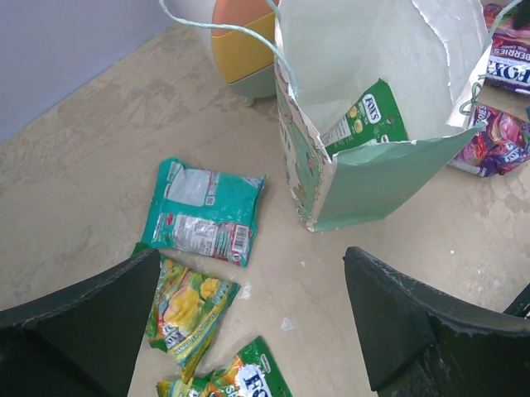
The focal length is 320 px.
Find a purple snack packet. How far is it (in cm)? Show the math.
Position in the image: (499, 148)
Edges: (482, 176), (509, 114)
Apparent size = √((509 − 482)² + (176 − 114)²) = 68 px
Physical size ≈ 9.9 cm
Depth = focal length × physical size ÷ apparent size = 320 × 9.9 ÷ 68 = 46.6 cm
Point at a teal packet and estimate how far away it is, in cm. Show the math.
Position in the image: (203, 210)
Edges: (151, 200), (256, 222)
Apparent size = √((256 − 151)² + (222 − 200)²) = 107 px
Physical size ≈ 15.1 cm
Depth = focal length × physical size ÷ apparent size = 320 × 15.1 ÷ 107 = 45.2 cm
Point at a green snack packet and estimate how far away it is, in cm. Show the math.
Position in the image: (373, 121)
Edges: (327, 131), (397, 108)
Apparent size = √((397 − 327)² + (131 − 108)²) = 74 px
Physical size ≈ 9.6 cm
Depth = focal length × physical size ÷ apparent size = 320 × 9.6 ÷ 74 = 41.5 cm
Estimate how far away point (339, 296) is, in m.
0.440
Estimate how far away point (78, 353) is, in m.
0.084
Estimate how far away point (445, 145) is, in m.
0.225
